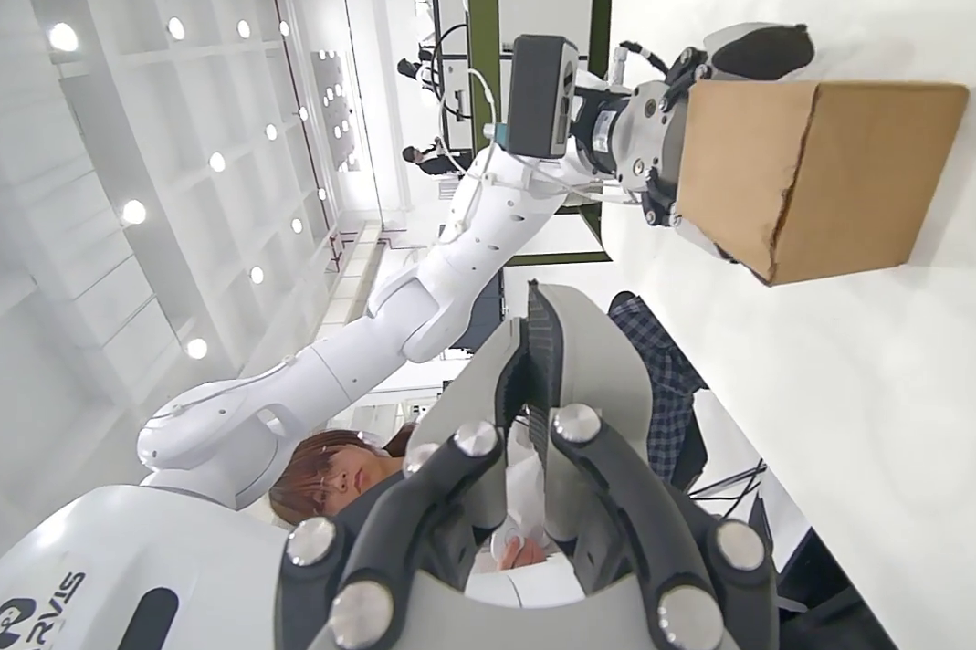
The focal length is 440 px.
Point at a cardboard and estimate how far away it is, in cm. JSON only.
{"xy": [807, 182], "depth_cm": 16.8}
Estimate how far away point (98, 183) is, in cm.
369.1
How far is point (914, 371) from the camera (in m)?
0.205
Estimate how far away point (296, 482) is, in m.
0.772
